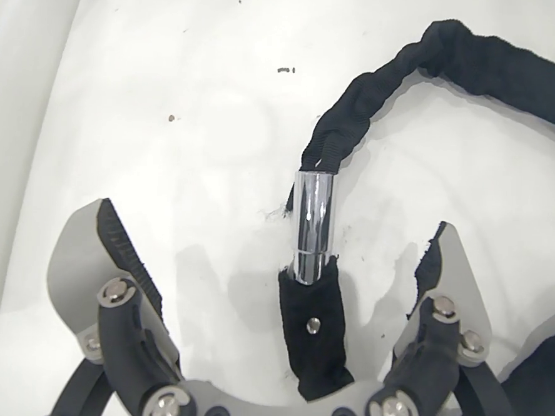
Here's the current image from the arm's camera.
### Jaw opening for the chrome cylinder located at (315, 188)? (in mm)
16 mm

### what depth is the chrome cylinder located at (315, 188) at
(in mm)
125 mm

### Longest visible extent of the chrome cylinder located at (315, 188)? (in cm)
4.8 cm

